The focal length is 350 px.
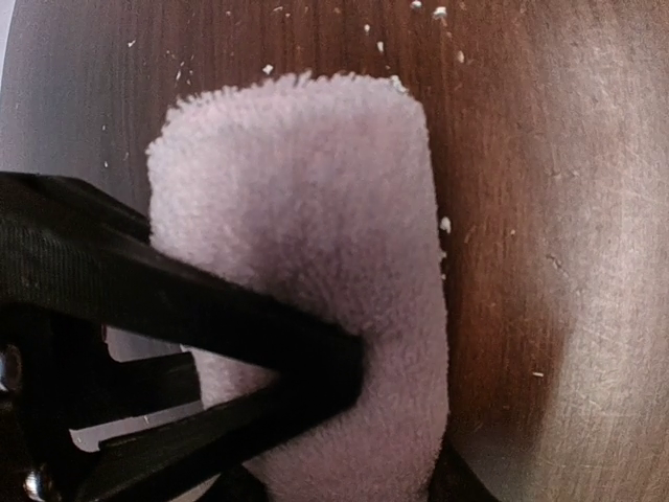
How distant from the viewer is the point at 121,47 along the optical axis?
0.457 feet

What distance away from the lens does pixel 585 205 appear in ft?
0.234

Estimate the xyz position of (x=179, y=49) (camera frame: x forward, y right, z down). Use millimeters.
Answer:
(120, -70, -90)

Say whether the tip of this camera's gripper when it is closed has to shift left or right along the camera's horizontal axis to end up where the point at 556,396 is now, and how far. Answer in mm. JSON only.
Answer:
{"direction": "right", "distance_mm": 59}

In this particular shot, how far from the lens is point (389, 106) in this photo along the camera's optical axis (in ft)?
0.219

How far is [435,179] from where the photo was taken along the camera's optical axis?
3.44 inches

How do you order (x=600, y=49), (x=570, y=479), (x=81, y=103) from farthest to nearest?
(x=81, y=103) → (x=570, y=479) → (x=600, y=49)

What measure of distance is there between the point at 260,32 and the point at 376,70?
4.8cm

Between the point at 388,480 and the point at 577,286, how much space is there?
0.066 m

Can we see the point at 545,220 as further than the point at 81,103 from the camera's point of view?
No

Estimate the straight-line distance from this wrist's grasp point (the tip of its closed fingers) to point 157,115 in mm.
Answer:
149

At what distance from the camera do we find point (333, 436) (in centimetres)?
6.8

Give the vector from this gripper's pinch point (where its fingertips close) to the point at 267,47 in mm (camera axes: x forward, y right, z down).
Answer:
(9, -27, -125)

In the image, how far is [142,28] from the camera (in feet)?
0.424

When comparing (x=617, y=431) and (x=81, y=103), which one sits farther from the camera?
(x=81, y=103)

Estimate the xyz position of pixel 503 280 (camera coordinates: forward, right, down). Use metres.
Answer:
(0.084, 0.041, 0.005)

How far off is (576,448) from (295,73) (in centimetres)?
14.5

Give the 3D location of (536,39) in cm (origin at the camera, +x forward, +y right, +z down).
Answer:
(6.8, 4.9, -5.6)

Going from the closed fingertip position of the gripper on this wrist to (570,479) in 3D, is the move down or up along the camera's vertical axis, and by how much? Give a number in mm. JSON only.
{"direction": "down", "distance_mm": 17}

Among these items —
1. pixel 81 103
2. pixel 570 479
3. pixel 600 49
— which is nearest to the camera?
pixel 600 49

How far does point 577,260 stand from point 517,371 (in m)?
0.034

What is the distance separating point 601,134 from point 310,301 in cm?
7.9

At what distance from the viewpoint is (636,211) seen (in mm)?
65

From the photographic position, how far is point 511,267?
8.3 cm

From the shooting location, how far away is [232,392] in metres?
0.064

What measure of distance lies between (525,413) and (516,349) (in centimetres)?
2.1
